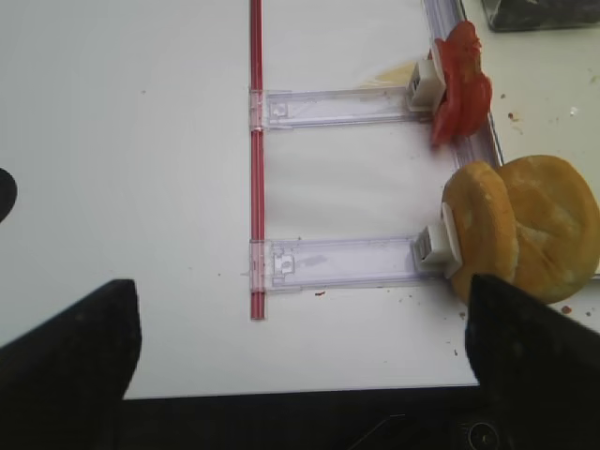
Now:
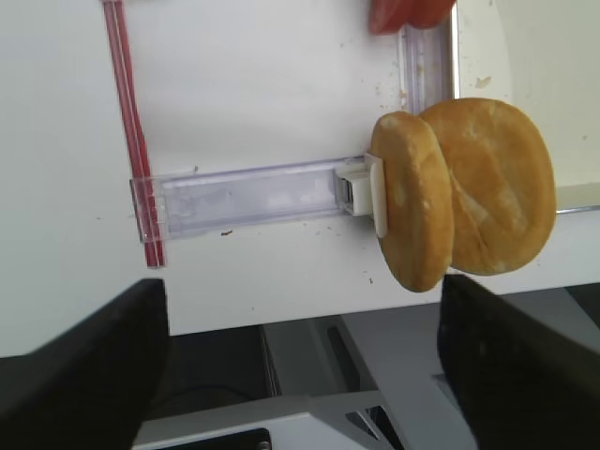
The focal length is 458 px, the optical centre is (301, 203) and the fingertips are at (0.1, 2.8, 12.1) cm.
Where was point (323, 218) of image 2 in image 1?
[405, 287]
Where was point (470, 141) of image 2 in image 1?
[519, 185]
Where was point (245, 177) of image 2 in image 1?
[338, 246]
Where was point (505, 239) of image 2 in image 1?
[566, 248]
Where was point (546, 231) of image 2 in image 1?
[597, 230]
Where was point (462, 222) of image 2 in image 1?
[528, 251]
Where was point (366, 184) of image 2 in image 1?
[440, 227]
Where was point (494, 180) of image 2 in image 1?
[544, 204]
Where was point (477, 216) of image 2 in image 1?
[539, 240]
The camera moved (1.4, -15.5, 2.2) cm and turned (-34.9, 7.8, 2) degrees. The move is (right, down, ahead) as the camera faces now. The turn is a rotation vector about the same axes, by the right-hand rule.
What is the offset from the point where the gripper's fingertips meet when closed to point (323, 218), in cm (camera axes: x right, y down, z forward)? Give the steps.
Same point in image 1: (405, 287)
Lens distortion: small
With the camera's turn undone = (405, 287) rotated by (34.9, -7.8, -2) degrees = (343, -8)
Parallax in y = -8 - 218 = -226 px
Pixels from centre = -8 - 203 = -211 px
Depth = (focal length · move down - pixels from centre · move ahead) / parallax = (458 · (-15.5) - (-211) · 2.2) / (-226) = (-7099 - (-464.2)) / (-226) = -6634.8 / (-226) = 29.4 cm
Right of the camera = (x - centre x) · depth / focal length = (323 - 301) · 29.4 / 458 = 1.4 cm
Down from the camera = (y - centre y) · depth / focal length = (218 - 203) · 29.4 / 458 = 1.0 cm
Offset = (right, down, depth) - fingertips = (1.4, 1.0, 29.4) - (0.1, 2.8, 12.1) = (1.3, -1.8, 17.3) cm
Between the fingers? no
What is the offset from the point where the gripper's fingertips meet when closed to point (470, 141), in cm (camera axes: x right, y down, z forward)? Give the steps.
Same point in image 1: (519, 185)
Lens distortion: small
With the camera's turn undone = (519, 185) rotated by (34.9, -7.8, -2) degrees = (482, -141)
Parallax in y = -141 - 141 = -282 px
Pixels from centre = -141 - 203 = -344 px
Depth = (focal length · move down - pixels from centre · move ahead) / parallax = (458 · (-15.5) - (-344) · 2.2) / (-282) = (-7099 - (-756.8)) / (-282) = -6342.2 / (-282) = 22.5 cm
Right of the camera = (x - centre x) · depth / focal length = (470 - 301) · 22.5 / 458 = 8.3 cm
Down from the camera = (y - centre y) · depth / focal length = (141 - 203) · 22.5 / 458 = -3.0 cm
Offset = (right, down, depth) - fingertips = (8.3, -3.0, 22.5) - (0.1, 2.8, 12.1) = (8.2, -5.8, 10.4) cm
Between the fingers? no
